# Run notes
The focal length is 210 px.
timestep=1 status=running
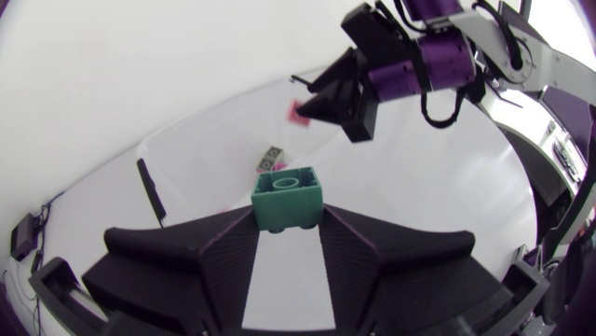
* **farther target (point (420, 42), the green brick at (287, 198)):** Point (420, 42).
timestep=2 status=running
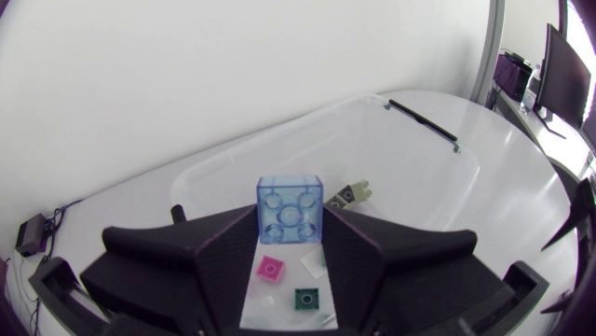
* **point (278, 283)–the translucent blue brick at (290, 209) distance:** 22.5 cm.
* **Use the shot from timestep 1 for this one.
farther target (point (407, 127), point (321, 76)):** Point (407, 127).
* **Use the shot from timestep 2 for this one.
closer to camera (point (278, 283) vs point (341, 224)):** Point (341, 224).
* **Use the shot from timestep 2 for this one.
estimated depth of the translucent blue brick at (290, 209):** 9.8 cm.
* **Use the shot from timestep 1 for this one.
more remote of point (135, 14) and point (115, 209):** Point (115, 209).
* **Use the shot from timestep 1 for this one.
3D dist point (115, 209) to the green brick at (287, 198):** 50.4 cm.
